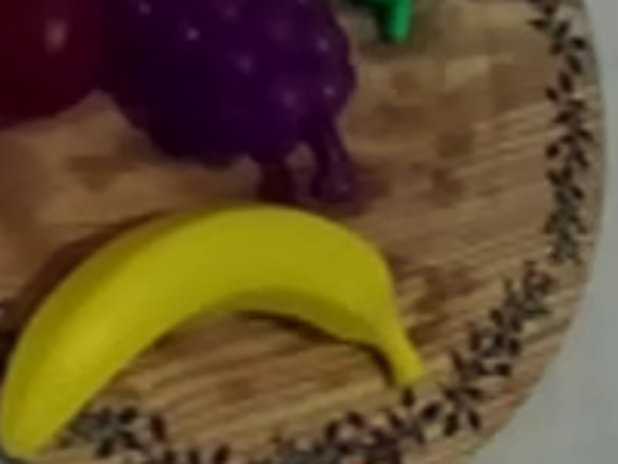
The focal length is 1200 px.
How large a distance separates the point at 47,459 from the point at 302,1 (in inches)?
6.66

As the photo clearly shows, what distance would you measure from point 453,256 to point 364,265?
6.8 centimetres

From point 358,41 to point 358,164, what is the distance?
0.164ft

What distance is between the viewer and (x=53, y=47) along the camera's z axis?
350 mm

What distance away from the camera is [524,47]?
0.500m

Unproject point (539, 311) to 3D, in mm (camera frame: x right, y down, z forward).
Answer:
(93, 31, 476)

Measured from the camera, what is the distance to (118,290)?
1.137 ft

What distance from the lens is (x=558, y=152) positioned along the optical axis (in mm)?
498

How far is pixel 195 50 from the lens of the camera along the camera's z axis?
0.373 metres

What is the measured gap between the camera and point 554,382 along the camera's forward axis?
1.583 ft

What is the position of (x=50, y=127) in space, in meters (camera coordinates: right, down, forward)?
(-0.085, -0.035, 0.390)

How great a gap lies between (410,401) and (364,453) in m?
0.029

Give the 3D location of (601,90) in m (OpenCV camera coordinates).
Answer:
(0.133, -0.066, 0.531)

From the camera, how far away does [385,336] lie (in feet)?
1.384

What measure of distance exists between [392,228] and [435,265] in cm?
2.3

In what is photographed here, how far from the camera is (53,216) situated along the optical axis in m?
0.385

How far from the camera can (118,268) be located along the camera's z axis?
1.146ft

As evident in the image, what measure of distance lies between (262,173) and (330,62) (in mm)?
57
